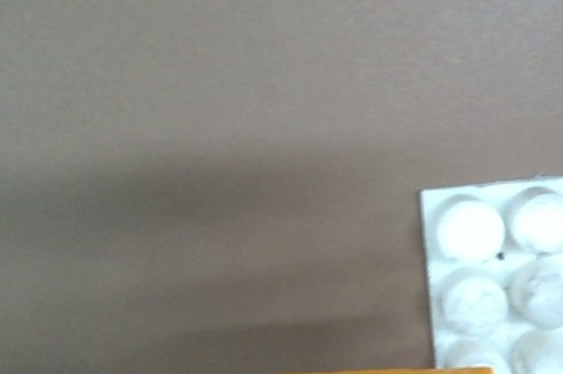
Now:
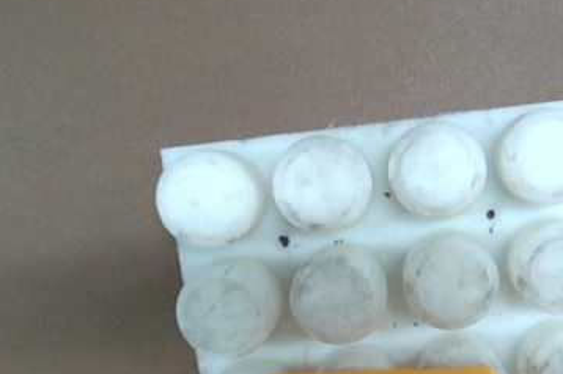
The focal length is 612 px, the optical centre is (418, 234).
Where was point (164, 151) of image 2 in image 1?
[424, 192]
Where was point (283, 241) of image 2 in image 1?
[505, 257]
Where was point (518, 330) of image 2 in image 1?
out of view
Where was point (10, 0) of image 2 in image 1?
[317, 79]
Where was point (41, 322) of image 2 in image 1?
[317, 310]
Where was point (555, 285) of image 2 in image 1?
out of view
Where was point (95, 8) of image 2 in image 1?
[378, 87]
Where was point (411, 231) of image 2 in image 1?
out of view
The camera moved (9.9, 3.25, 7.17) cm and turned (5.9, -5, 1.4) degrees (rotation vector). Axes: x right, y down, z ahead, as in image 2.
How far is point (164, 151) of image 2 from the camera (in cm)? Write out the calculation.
Match in image 1: (424, 192)
Lens distortion: small
Without the rotation = (424, 192) rotated by (-5.9, 5, -1.4) degrees = (477, 254)
Shift in x = 477 − 164 = 313 px
Pixels from centre = 477 − 418 = 59 px
Depth = (focal length × move right − pixels from centre × move ahead) ÷ shift = (612 × 9.9 − 59 × 7.17) ÷ 313 = (6058.8 − 423.03) ÷ 313 = 5635.77 ÷ 313 = 18.0 cm
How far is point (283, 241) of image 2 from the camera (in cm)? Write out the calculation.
Match in image 1: (505, 257)
Lens distortion: small
Without the rotation = (505, 257) rotated by (-5.9, 5, -1.4) degrees = (563, 319)
Shift in x = 563 − 283 = 280 px
Pixels from centre = 563 − 418 = 145 px
Depth = (focal length × move right − pixels from centre × move ahead) ÷ shift = (612 × 9.9 − 145 × 7.17) ÷ 280 = (6058.8 − 1039.65) ÷ 280 = 5019.15 ÷ 280 = 17.9 cm
